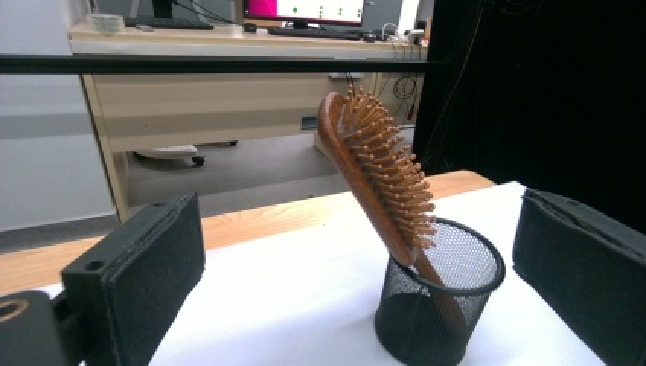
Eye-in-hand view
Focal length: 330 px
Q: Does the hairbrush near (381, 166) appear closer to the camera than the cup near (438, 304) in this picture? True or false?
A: true
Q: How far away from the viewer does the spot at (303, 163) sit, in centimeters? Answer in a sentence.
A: The estimated depth of the spot at (303, 163) from the camera is 205.1cm.
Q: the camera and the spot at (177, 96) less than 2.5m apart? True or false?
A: true
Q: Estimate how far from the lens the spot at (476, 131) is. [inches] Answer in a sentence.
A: The spot at (476, 131) sits 59.1in from the camera.
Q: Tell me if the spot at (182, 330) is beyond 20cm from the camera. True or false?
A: true
